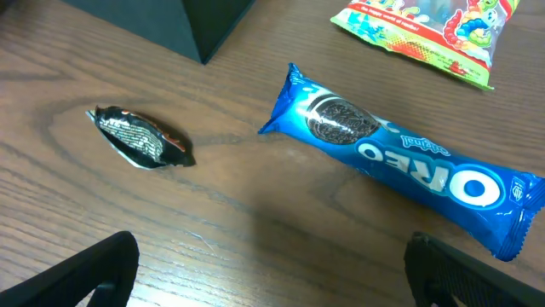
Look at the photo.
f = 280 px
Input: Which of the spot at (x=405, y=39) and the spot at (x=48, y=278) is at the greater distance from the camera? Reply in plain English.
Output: In terms of distance to the camera, between the spot at (x=405, y=39) and the spot at (x=48, y=278) the larger belongs to the spot at (x=405, y=39).
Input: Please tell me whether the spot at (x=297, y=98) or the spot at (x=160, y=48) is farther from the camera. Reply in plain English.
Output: Out of the spot at (x=297, y=98) and the spot at (x=160, y=48), the one further from the camera is the spot at (x=160, y=48).
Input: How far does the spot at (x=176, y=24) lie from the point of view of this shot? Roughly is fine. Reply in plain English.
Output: Looking through the camera, the spot at (x=176, y=24) is about 8 in away.
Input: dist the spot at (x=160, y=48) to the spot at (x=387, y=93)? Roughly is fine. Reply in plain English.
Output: The actual distance between the spot at (x=160, y=48) and the spot at (x=387, y=93) is close to 8 in.
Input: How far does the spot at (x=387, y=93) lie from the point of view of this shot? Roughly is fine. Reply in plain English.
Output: The z-distance from the camera to the spot at (x=387, y=93) is 9 in.
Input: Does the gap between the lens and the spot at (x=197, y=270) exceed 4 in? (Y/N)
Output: Y
